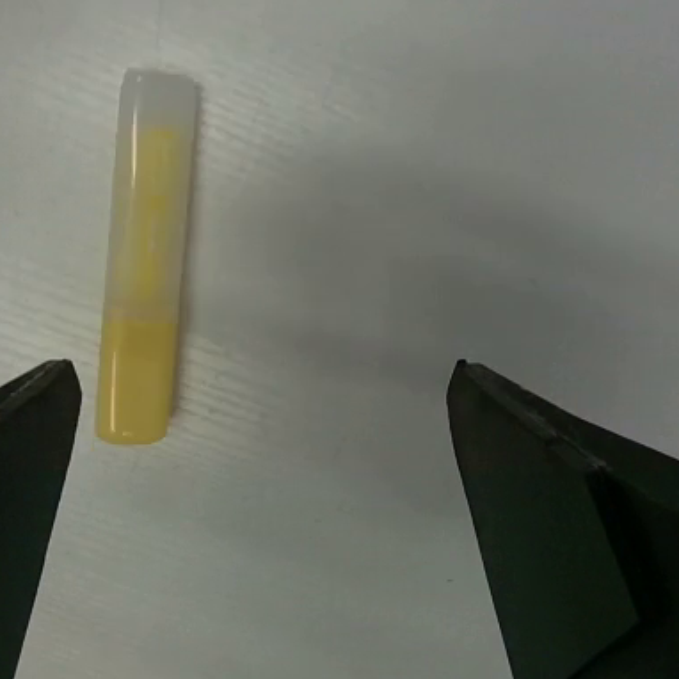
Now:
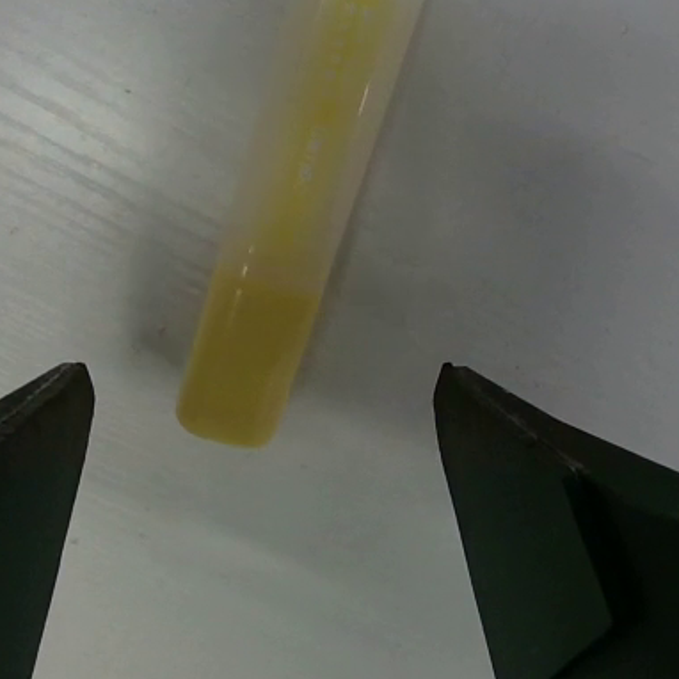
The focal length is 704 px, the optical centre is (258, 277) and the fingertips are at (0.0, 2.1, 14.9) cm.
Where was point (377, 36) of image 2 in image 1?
[171, 157]
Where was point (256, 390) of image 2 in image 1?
[146, 396]
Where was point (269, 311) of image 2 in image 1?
[145, 338]
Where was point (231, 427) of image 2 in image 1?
[132, 428]
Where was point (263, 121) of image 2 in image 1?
[117, 216]
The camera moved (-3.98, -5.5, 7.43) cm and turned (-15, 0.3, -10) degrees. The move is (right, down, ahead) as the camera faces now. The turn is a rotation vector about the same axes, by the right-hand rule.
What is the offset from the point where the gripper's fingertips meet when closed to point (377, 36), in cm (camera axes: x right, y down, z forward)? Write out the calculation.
In image 1: (171, 157)
Lens distortion: small
With the camera's turn undone = (171, 157) rotated by (15, -0.3, 10) degrees = (201, -61)
Disparity in x = 201 − 377 = -176 px
Pixels from centre = 201 − 258 = -57 px
Depth = (focal length × move right − pixels from centre × move ahead) / disparity = (704 × (-3.98) − (-57) × 7.43) / (-176) = (-2801.92 − (-423.51)) / (-176) = -2378.41 / (-176) = 13.5 cm
Right of the camera = (x − centre x) × depth / focal length = (377 − 258) × 13.5 / 704 = 2.3 cm
Down from the camera = (y − centre y) × depth / focal length = (36 − 277) × 13.5 / 704 = -4.6 cm
From the fingertips = (right, down, depth) − fingertips = (2.3, -4.6, 13.5) − (0.0, 2.1, 14.9) = (2.3, -6.7, -1.4) cm
Would closing now pinch that exact spot? no
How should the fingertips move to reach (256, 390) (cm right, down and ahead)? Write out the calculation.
In image 1: (146, 396)
Lens distortion: small
With the camera's turn undone = (146, 396) rotated by (15, -0.3, 10) degrees = (140, 190)
Disparity in y = 190 − 390 = -200 px
Pixels from centre = 190 − 277 = -87 px
Depth = (focal length × move down − pixels from centre × move ahead) / disparity = (704 × (-5.5) − (-87) × 7.43) / (-200) = (-3872 − (-646.41)) / (-200) = -3225.59 / (-200) = 16.1 cm
Right of the camera = (x − centre x) × depth / focal length = (256 − 258) × 16.1 / 704 = 0.0 cm
Down from the camera = (y − centre y) × depth / focal length = (390 − 277) × 16.1 / 704 = 2.6 cm
From the fingertips = (right, down, depth) − fingertips = (0.0, 2.6, 16.1) − (0.0, 2.1, 14.9) = (0.0, 0.5, 1.2) cm
Would closing now pinch that exact spot? maybe
